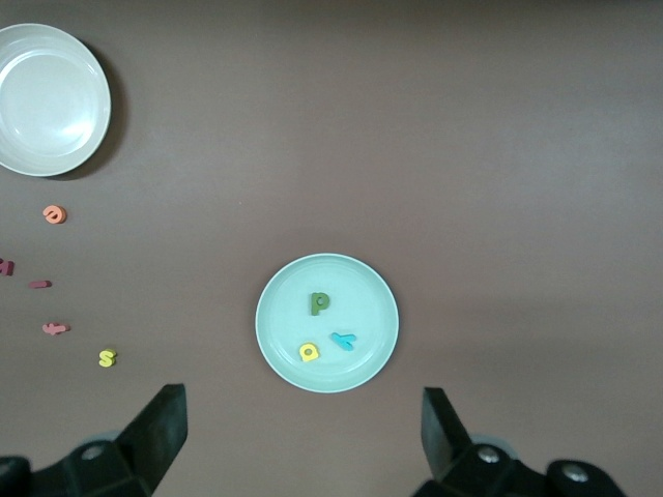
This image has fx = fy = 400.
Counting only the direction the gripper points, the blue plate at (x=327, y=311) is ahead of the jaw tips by 0.404 m.
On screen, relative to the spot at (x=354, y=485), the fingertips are higher.
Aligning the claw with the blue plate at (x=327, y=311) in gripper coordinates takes 0.006 m to the right and 0.074 m down.
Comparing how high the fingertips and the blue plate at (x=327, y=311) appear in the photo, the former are lower.
